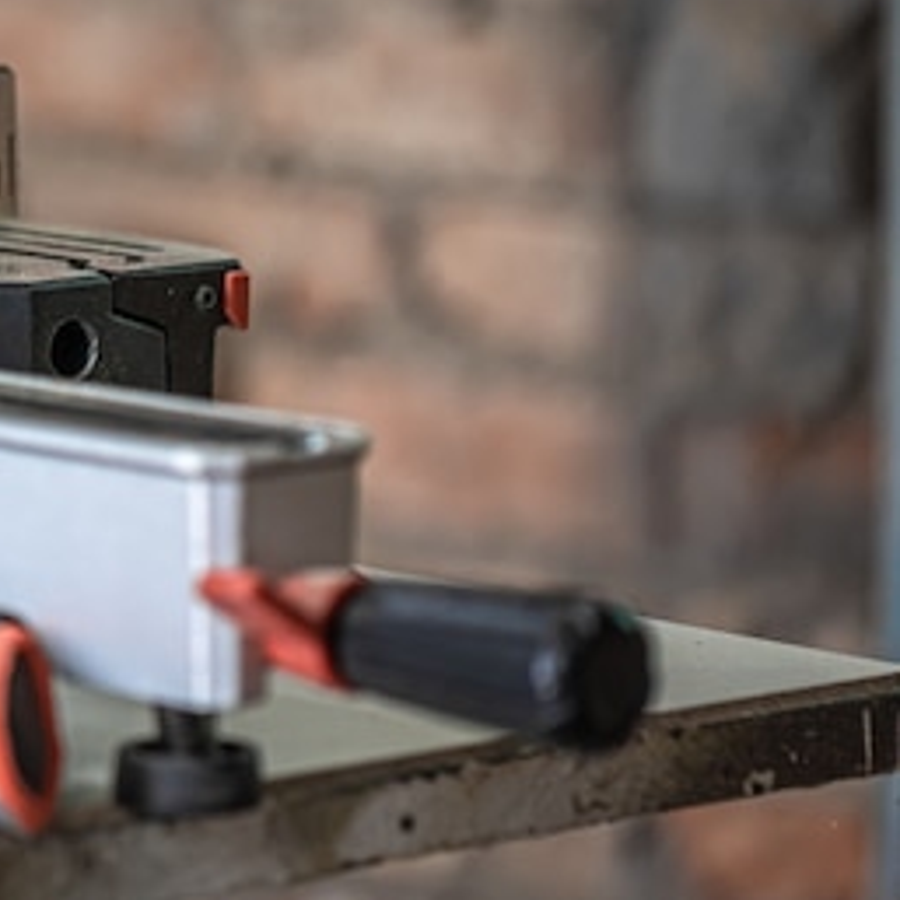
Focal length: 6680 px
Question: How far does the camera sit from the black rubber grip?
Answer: 1.54 metres

